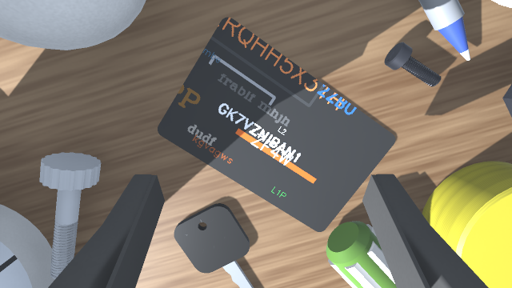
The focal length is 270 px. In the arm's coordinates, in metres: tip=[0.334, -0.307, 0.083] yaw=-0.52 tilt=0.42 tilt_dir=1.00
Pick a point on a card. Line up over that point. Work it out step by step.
Card: at (274, 127)
Spot straight below the gripper: (260, 165)
Gap right in the picture ~ 0.006 m
Gap up in the picture ~ 0.016 m
Picture right, in the arm's axes = (cos(yaw), sin(yaw)) = (cos(-0.52), sin(-0.52)) = (0.868, -0.497)
Picture up, in the arm's axes = (-sin(yaw), cos(yaw)) = (0.497, 0.868)
Move = gap right * picture right + gap up * picture up = 0.006 * (0.868, -0.497) + 0.016 * (0.497, 0.868) = (0.013, 0.011) m
Target = tip + move = (0.334, -0.307) + (0.013, 0.011) = (0.347, -0.296) m
Length of the move = sqrt(0.013**2 + 0.011**2) = 0.017 m
Lined up to begin with (within 0.02 m)? 0.017 < 0.02, so yes
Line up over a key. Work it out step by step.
Key: at (214, 242)
Spot straight below the gripper: (260, 165)
Gap right in the picture ~ -0.020 m
Gap up in the picture ~ -0.035 m
Picture right, in the arm's axes = (cos(yaw), sin(yaw)) = (cos(-0.52), sin(-0.52)) = (0.868, -0.497)
Picture up, in the arm's axes = (-sin(yaw), cos(yaw)) = (0.497, 0.868)
Move = gap right * picture right + gap up * picture up = -0.020 * (0.868, -0.497) + (-0.035) * (0.497, 0.868) = (-0.035, -0.020) m
Target = tip + move = (0.334, -0.307) + (-0.035, -0.020) = (0.299, -0.327) m
Length of the move = sqrt((-0.035)**2 + (-0.020)**2) = 0.040 m
Lined up to begin with (within 0.02 m)? 0.040 >= 0.02, so no
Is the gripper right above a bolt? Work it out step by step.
Bolt: at (410, 64)
Spot straight below the gripper: (260, 165)
Gap right in the picture ~ 0.055 m
Gap up in the picture ~ 0.041 m
Picture right, in the arm's axes = (cos(yaw), sin(yaw)) = (cos(-0.52), sin(-0.52)) = (0.868, -0.497)
Picture up, in the arm's axes = (-sin(yaw), cos(yaw)) = (0.497, 0.868)
Move = gap right * picture right + gap up * picture up = 0.055 * (0.868, -0.497) + 0.041 * (0.497, 0.868) = (0.068, 0.008) m
Target = tip + move = (0.334, -0.307) + (0.068, 0.008) = (0.402, -0.299) m
Length of the move = sqrt(0.068**2 + 0.008**2) = 0.068 m
Lined up (within 0.02 m)? 0.068 >= 0.02, so no
